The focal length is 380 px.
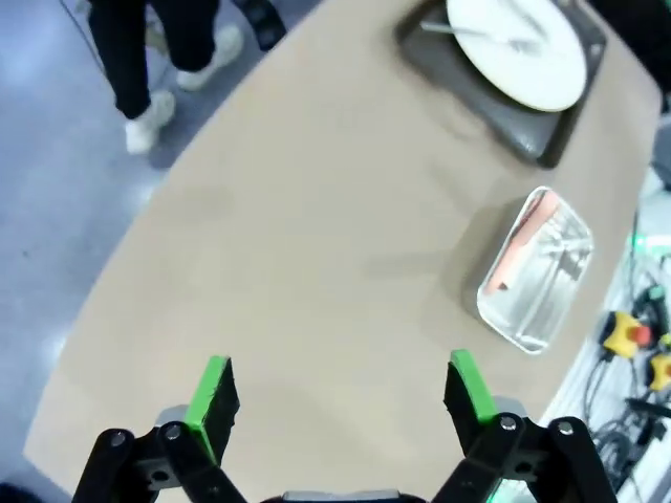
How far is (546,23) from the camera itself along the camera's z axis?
18.70 inches

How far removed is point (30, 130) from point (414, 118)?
5.082 ft

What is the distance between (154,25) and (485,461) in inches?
65.29

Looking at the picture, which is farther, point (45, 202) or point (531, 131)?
point (45, 202)

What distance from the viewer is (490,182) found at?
0.458 metres

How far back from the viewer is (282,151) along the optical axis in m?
0.417

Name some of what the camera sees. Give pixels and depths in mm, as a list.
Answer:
- pan (535, 272): 463 mm

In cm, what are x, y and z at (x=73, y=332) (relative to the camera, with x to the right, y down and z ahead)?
(-30.9, 8.9, 37.1)

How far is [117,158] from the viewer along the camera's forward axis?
3.921 ft

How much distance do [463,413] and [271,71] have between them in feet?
1.405

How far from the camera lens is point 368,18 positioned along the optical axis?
0.442 meters

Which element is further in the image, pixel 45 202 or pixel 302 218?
pixel 45 202

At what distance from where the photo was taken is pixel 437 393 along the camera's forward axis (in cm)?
43.8

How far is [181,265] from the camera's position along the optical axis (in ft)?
1.297

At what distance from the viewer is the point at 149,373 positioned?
386 millimetres

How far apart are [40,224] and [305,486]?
1.362 m

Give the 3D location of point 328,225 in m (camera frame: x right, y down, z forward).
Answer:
(-0.007, -0.035, 0.423)
